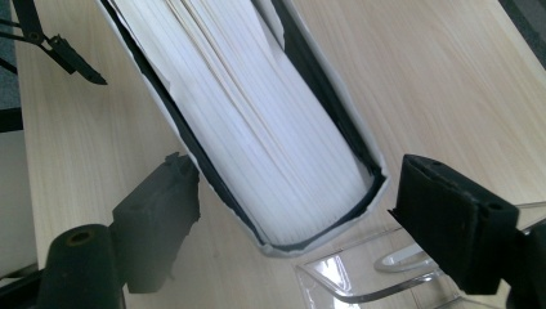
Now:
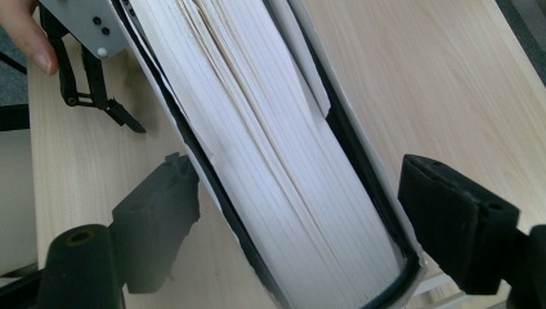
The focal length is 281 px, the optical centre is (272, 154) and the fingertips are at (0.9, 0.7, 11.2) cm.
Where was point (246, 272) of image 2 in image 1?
[245, 252]
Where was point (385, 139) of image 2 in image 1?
[377, 115]
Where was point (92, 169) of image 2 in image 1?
[88, 166]
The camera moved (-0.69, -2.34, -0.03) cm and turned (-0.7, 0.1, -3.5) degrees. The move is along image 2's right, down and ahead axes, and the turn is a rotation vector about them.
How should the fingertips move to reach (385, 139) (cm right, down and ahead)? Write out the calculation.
Match in image 1: (377, 115)
Lens distortion: small
Without the rotation = (377, 115) rotated by (0.7, -0.1, 3.5) degrees = (379, 118)
Disparity in y = 118 - 139 = -21 px
Pixels from centre = 118 - 154 = -36 px
Depth = (focal length × move down - pixels from centre × move ahead) / disparity = (281 × (-2.34) - (-36) × (-0.03)) / (-21) = (-657.54 - 1.08) / (-21) = -658.62 / (-21) = 31.4 cm
Right of the camera = (x - centre x) × depth / focal length = (385 - 272) × 31.4 / 281 = 12.6 cm
Down from the camera = (y - centre y) × depth / focal length = (139 - 154) × 31.4 / 281 = -1.7 cm
From the fingertips = (right, down, depth) - fingertips = (12.6, -1.7, 31.4) - (0.9, 0.7, 11.2) = (11.7, -2.4, 20.2) cm
Is that point where the fingertips would close? no
